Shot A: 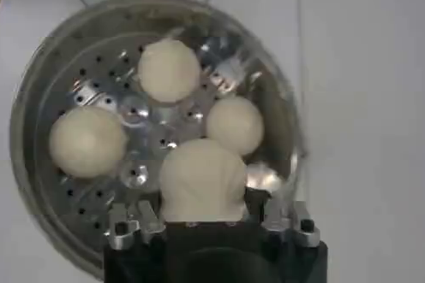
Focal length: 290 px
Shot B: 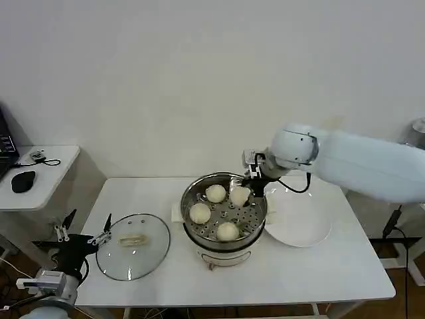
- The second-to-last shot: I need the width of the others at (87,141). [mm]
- about 75 mm
